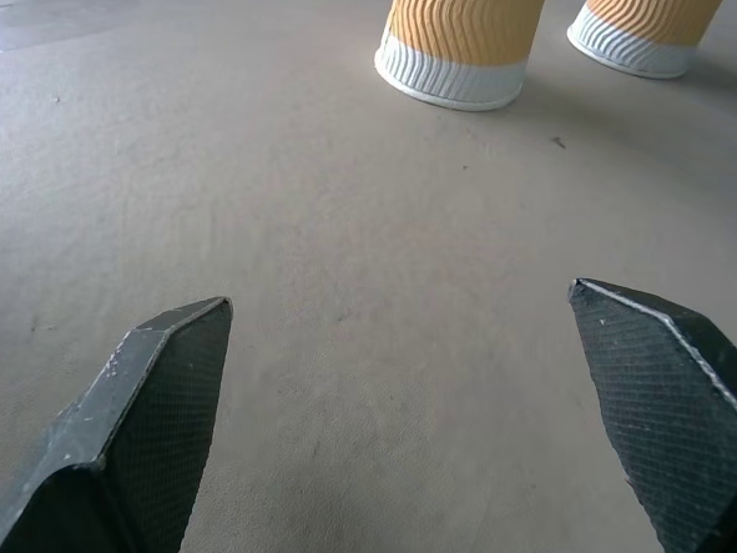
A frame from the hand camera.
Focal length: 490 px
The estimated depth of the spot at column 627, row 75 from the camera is 269 millimetres.
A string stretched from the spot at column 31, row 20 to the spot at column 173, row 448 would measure 237 millimetres.
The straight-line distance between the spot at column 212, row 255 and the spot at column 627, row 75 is 250 millimetres.
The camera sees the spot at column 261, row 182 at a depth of 158 millimetres.
